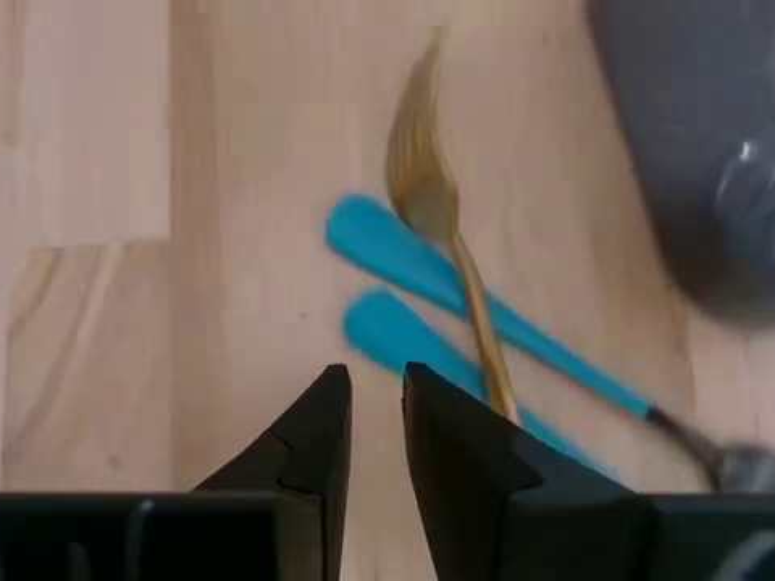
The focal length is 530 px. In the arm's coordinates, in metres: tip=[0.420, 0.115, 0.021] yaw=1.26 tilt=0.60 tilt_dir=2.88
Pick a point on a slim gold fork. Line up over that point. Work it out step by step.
Slim gold fork: at (441, 226)
Spot straight below the gripper: (376, 389)
Error right in the image ~ 0.020 m
Error up in the image ~ 0.045 m
Image right, in the arm's axes = (cos(yaw), sin(yaw)) = (cos(1.26), sin(1.26)) = (0.306, 0.952)
Image up, in the arm's axes = (-sin(yaw), cos(yaw)) = (-0.952, 0.306)
Move = error right * image right + error up * image up = 0.020 * (0.306, 0.952) + 0.045 * (-0.952, 0.306) = (-0.037, 0.033) m
New position = tip + move = (0.420, 0.115) + (-0.037, 0.033) = (0.383, 0.148) m
Distance to move = sqrt((-0.037)**2 + 0.033**2) = 0.050 m
Lined up before the move (within 0.02 m)? 0.050 >= 0.02, so no
